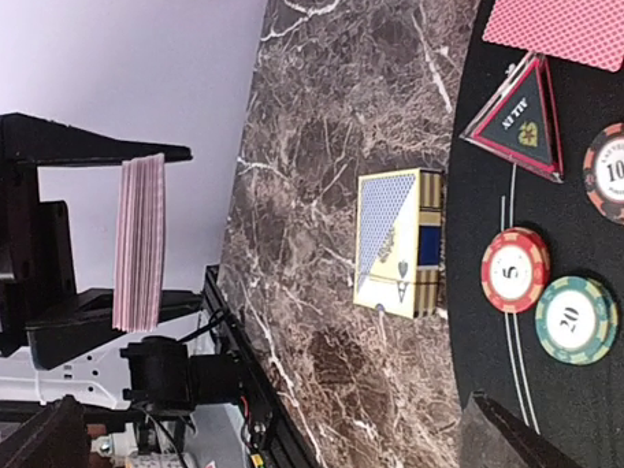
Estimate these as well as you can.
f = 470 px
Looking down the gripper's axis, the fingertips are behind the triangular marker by 147 millimetres.
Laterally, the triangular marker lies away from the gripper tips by 124 millimetres right.
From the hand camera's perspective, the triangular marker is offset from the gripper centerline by 27 millimetres up.
